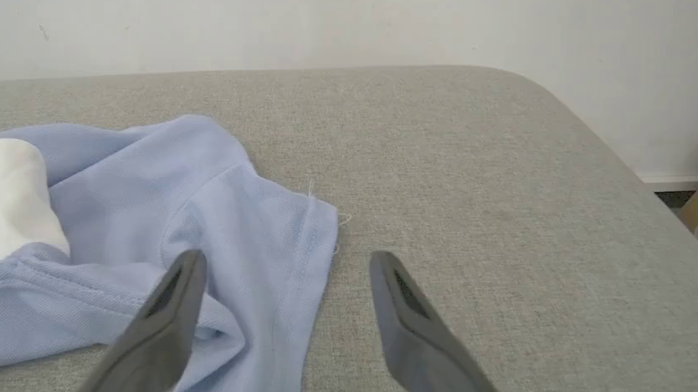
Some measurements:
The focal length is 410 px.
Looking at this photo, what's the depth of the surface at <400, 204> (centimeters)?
26.0 centimeters
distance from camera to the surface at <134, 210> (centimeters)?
22.2 centimeters
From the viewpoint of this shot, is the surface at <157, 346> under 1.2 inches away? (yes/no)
no
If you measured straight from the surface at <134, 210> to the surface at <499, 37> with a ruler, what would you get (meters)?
0.527 meters
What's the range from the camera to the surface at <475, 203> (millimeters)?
269 millimeters
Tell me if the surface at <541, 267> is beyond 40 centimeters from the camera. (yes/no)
no
